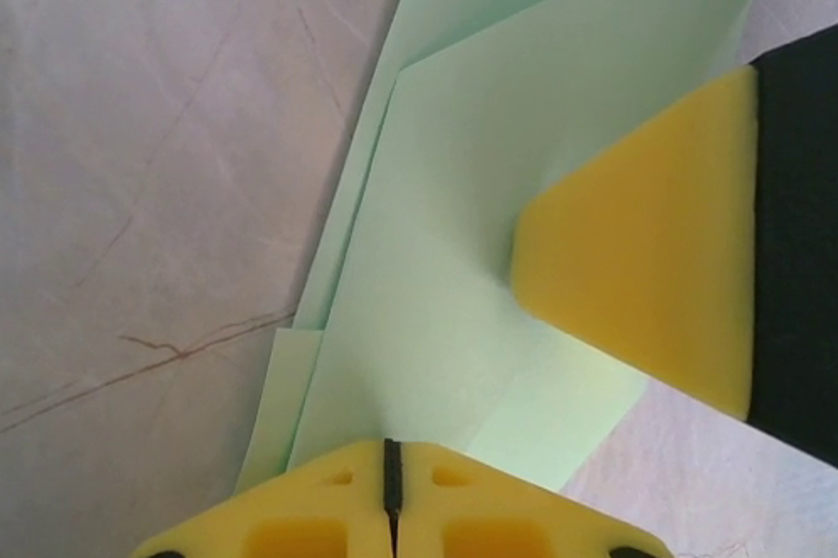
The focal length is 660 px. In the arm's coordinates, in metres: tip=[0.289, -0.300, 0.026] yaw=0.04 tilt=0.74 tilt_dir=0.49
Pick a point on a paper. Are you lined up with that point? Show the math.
Paper: pixel (533, 107)
Spot straight below the gripper: (357, 456)
Offset right in the image ≈ 0.035 m
Offset up in the image ≈ 0.052 m
Image right, in the arm's axes = (cos(yaw), sin(yaw)) = (cos(0.04), sin(0.04)) = (0.999, 0.040)
Image up, in the arm's axes = (-sin(yaw), cos(yaw)) = (-0.040, 0.999)
Move = offset right * image right + offset up * image up = 0.035 * (0.999, 0.040) + 0.052 * (-0.040, 0.999) = (0.033, 0.053) m
Target = tip + move = (0.289, -0.300) + (0.033, 0.053) = (0.322, -0.247) m
Length of the move = sqrt(0.033^2 + 0.053^2) = 0.062 m
Lined up (within 0.02 m)? 0.062 >= 0.02, so no
